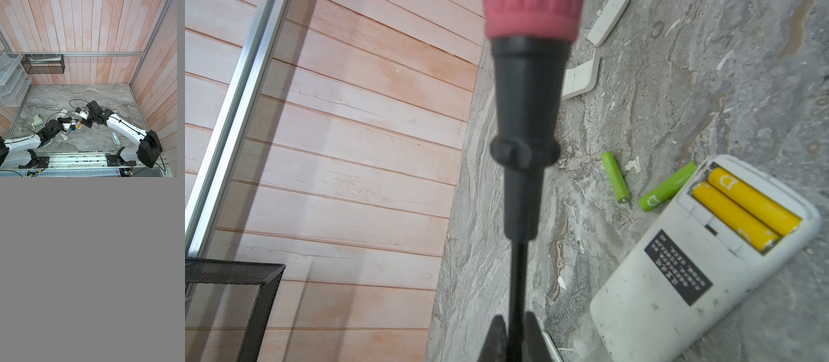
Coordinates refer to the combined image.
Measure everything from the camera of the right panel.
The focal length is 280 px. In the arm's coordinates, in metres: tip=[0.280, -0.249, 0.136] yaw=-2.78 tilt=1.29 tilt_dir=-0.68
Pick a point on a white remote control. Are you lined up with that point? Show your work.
White remote control: at (682, 301)
Going straight down, the gripper lands at: (692, 330)
Offset right in the image ≈ 0.000 m
Offset up in the image ≈ 0.013 m
Image right, in the arm's axes = (cos(yaw), sin(yaw)) = (cos(-2.78), sin(-2.78)) = (-0.935, -0.354)
Image up, in the arm's axes = (-sin(yaw), cos(yaw)) = (0.354, -0.935)
Move = offset right * image right + offset up * image up = 0.000 * (-0.935, -0.354) + 0.013 * (0.354, -0.935) = (0.005, -0.012) m
Target = tip + move = (0.280, -0.249) + (0.005, -0.012) = (0.285, -0.261) m
Distance to move = sqrt(0.005^2 + (-0.012)^2) = 0.013 m
Lined up (within 0.02 m)? 0.013 < 0.02, so yes
